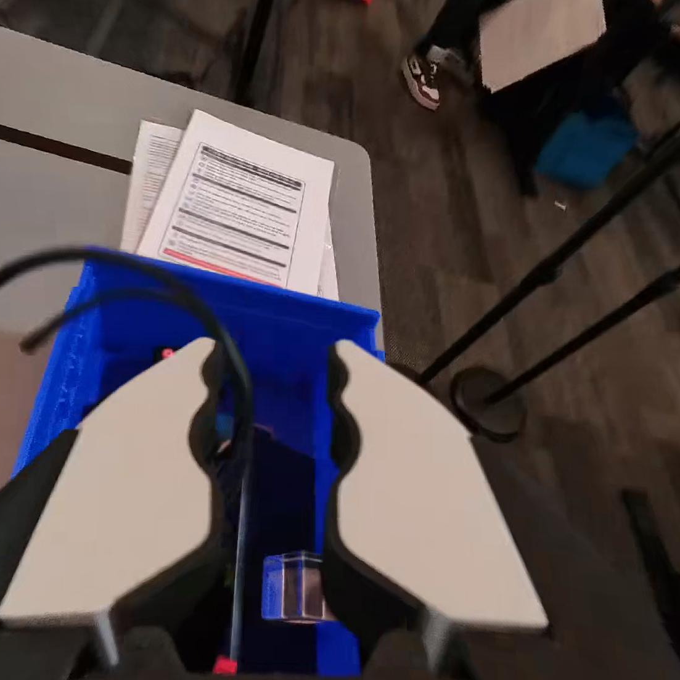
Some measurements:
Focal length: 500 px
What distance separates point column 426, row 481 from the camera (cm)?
roughly 8.6 cm
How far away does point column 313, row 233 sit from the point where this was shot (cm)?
roughly 55.2 cm
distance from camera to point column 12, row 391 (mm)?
roughly 331 mm
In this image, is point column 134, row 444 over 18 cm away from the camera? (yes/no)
no
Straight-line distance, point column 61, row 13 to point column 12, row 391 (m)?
roughly 1.968 m
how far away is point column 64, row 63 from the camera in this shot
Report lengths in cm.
roughly 54.0 cm
